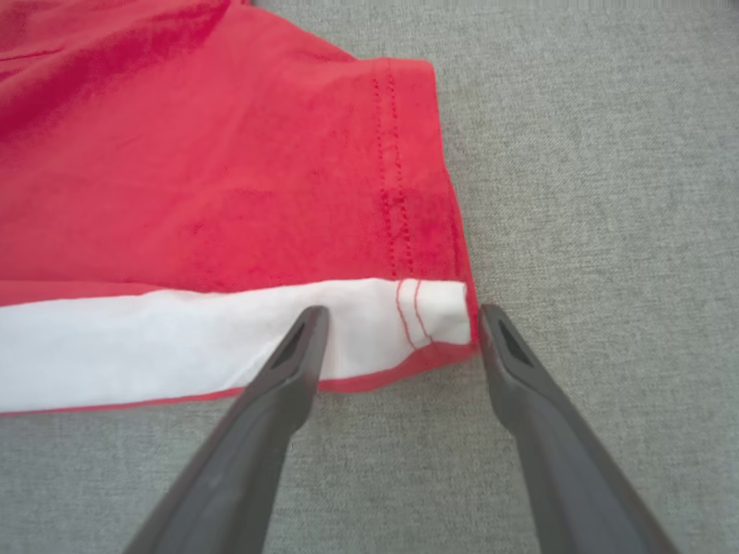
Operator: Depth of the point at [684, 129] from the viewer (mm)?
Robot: Estimated at 111 mm.
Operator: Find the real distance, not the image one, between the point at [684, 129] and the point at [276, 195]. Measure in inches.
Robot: Just about 5.3 in.
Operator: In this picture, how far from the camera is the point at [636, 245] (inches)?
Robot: 4.1 in from the camera.
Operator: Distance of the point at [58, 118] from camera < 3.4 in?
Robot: Nope.
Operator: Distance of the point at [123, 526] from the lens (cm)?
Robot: I'd estimate 11.9 cm.
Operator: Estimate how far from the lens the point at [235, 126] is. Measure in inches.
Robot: About 5.3 in.
